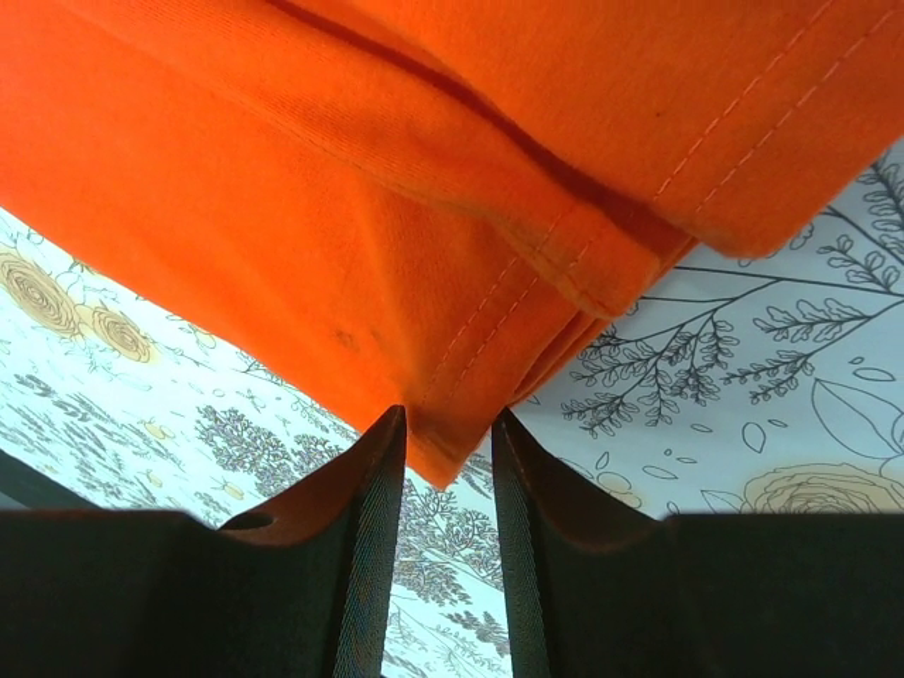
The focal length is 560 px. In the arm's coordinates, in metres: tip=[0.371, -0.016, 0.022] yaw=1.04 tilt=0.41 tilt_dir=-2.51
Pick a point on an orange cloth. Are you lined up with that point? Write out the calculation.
Orange cloth: at (403, 198)
Where the gripper would land: (447, 416)
Error right in the picture ≈ -0.011 m
Error up in the picture ≈ 0.060 m
Picture right, in the arm's axes = (cos(yaw), sin(yaw)) = (cos(1.04), sin(1.04)) = (0.506, 0.862)
Picture up, in the arm's axes = (-sin(yaw), cos(yaw)) = (-0.862, 0.506)
Move = error right * picture right + error up * picture up = -0.011 * (0.506, 0.862) + 0.060 * (-0.862, 0.506) = (-0.057, 0.021) m
New position = tip + move = (0.371, -0.016) + (-0.057, 0.021) = (0.314, 0.005) m
Length of the move = sqrt((-0.057)^2 + 0.021^2) = 0.061 m
Lined up (within 0.02 m)? 0.061 >= 0.02, so no
